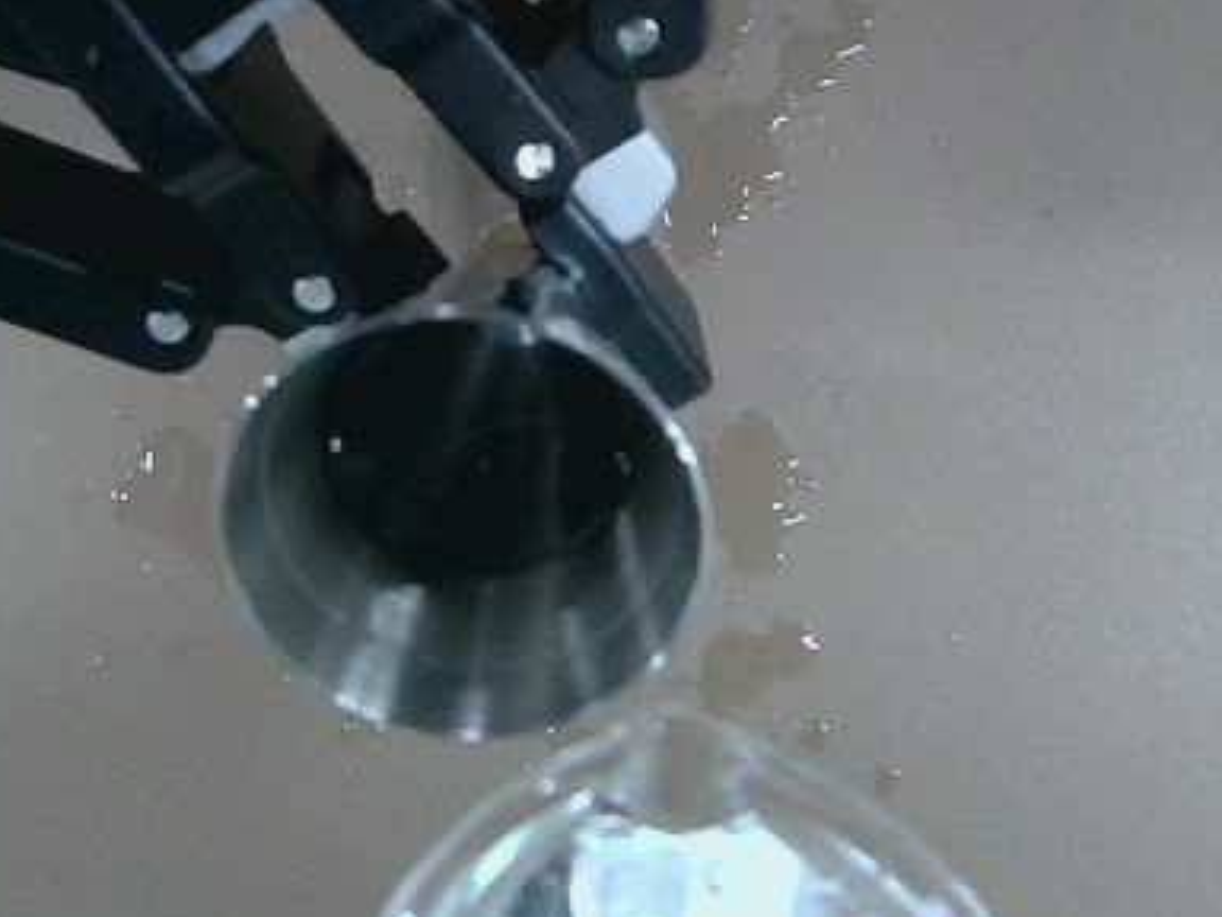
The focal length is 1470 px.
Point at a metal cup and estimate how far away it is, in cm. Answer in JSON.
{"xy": [466, 504], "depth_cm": 17.3}
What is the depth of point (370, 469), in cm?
17.2
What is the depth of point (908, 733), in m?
0.393
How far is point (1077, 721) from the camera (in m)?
0.392
